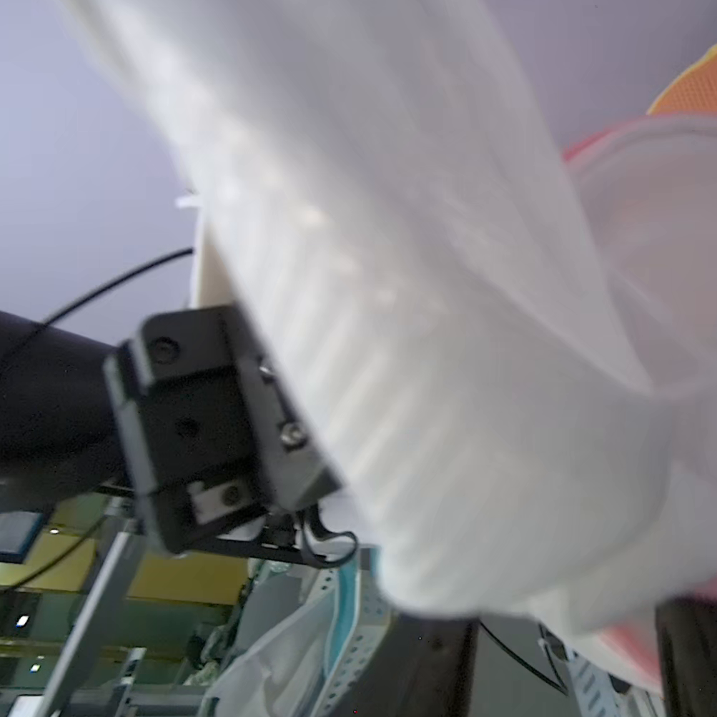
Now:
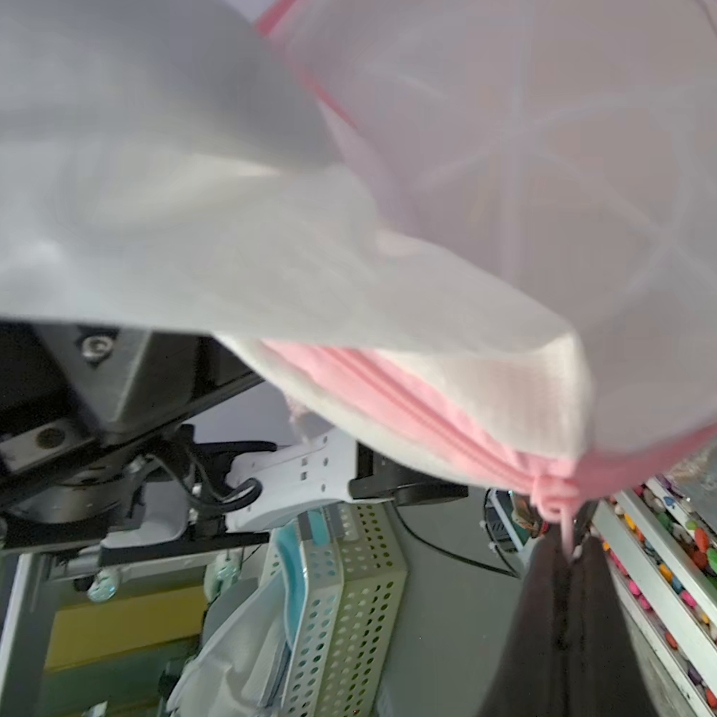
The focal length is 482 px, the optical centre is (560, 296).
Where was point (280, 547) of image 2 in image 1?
[337, 569]
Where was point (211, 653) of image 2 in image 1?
[256, 655]
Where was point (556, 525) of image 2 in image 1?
moved
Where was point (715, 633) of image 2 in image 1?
out of view
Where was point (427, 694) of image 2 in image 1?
out of view
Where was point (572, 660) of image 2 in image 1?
on the gripper
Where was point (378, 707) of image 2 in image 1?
out of view
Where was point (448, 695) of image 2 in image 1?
out of view
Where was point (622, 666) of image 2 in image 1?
on the gripper
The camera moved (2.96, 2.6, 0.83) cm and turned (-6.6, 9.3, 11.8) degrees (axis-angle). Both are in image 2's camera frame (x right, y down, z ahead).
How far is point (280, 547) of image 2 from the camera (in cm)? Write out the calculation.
Match in image 1: (337, 569)
Lens distortion: small, but non-square pixels can throw off triangulation
Depth by eye: about 58.9 cm
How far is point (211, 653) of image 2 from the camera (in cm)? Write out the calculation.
Match in image 1: (256, 655)
Lens distortion: small, but non-square pixels can throw off triangulation
Depth by eye: about 55.3 cm
